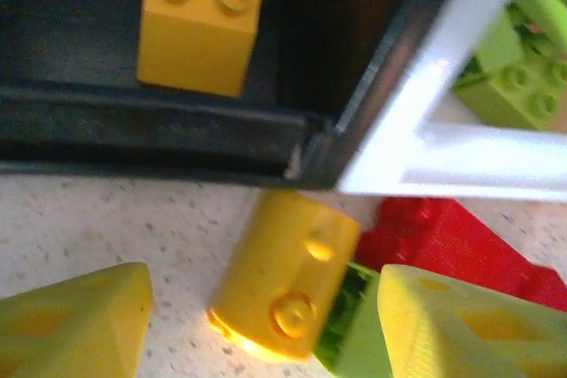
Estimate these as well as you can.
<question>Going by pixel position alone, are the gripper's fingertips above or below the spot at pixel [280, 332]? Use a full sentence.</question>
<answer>The gripper's fingertips appear above the spot at pixel [280, 332] in the picture.</answer>
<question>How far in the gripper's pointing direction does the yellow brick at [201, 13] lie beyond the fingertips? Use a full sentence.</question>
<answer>Projected onto the approach axis, the distance from the fingertips to the yellow brick at [201, 13] comes to 43 mm.</answer>
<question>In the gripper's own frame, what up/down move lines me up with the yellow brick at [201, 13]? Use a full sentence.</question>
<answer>The up/down offset of the yellow brick at [201, 13] from the tool axis, in the gripper's frame, is 57 mm up.</answer>
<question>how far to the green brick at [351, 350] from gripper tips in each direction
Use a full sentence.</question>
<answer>Getting the fingertips onto the green brick at [351, 350] requires moving 25 mm to the right, 29 mm down and 3 mm forward.</answer>
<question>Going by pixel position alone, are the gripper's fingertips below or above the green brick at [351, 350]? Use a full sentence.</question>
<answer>The gripper's fingertips appear above the green brick at [351, 350] in the image.</answer>
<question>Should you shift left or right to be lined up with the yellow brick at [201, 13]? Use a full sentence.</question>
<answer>Measured against the claw, the yellow brick at [201, 13] lies left.</answer>
